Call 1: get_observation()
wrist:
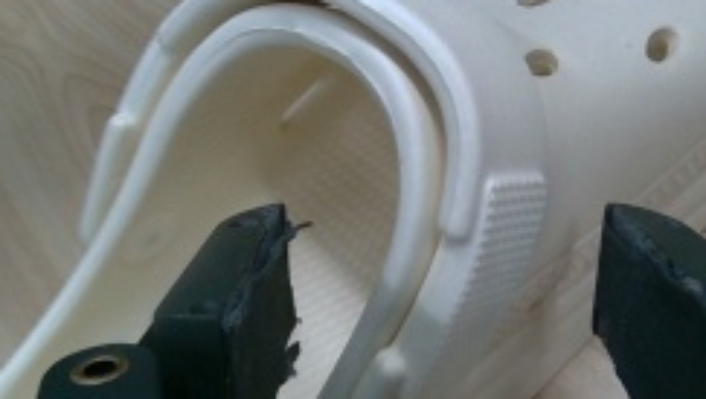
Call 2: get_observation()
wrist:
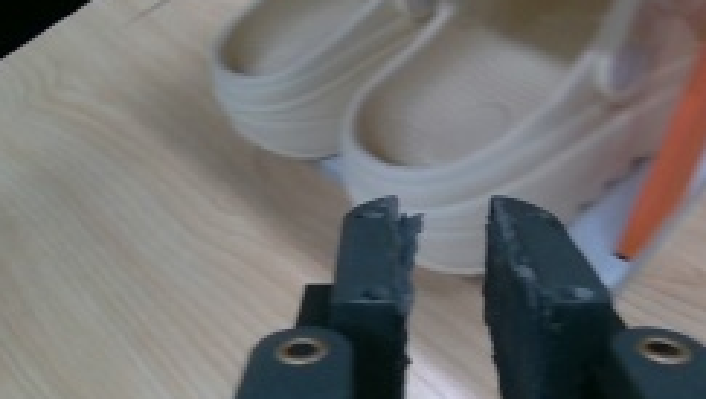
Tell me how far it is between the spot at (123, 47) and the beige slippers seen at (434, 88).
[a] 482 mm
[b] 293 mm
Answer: [b]
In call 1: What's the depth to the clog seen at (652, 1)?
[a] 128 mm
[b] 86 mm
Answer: [a]
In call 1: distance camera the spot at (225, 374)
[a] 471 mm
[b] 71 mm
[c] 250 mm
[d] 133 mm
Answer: [b]
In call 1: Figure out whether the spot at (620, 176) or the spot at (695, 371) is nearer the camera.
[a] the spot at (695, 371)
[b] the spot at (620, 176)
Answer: [a]
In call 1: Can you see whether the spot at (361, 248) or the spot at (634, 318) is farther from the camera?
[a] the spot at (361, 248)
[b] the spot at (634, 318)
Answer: [a]
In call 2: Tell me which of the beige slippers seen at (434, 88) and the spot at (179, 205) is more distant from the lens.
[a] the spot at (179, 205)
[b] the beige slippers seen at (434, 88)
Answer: [a]
